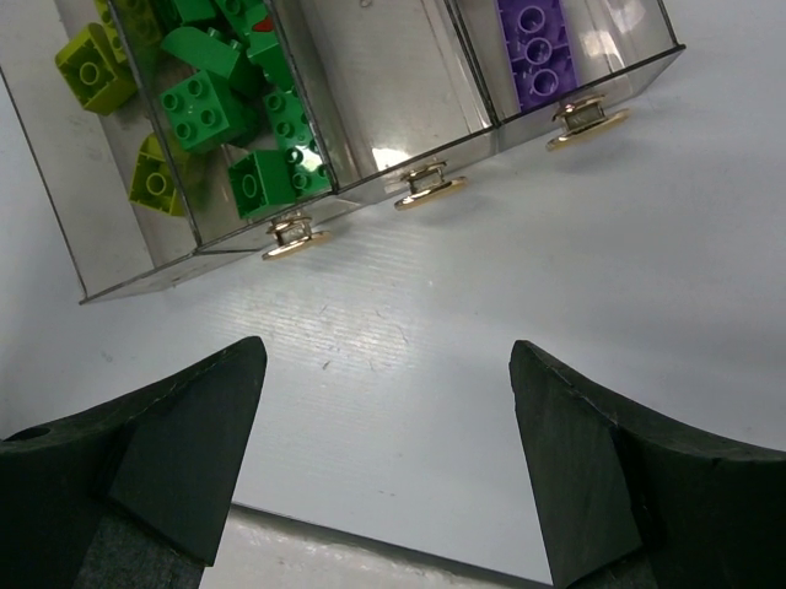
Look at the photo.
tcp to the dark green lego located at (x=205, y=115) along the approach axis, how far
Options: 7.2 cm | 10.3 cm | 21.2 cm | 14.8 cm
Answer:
14.8 cm
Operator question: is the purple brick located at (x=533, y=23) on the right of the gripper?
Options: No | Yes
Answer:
Yes
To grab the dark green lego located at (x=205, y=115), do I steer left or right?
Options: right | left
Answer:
left
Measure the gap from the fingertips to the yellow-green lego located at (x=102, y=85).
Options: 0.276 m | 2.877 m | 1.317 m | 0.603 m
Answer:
0.276 m
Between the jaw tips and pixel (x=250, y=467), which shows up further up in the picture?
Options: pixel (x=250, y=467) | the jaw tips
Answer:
the jaw tips
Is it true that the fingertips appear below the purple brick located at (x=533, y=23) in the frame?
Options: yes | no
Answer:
yes
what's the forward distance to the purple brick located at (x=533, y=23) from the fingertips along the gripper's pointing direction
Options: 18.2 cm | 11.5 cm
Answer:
18.2 cm
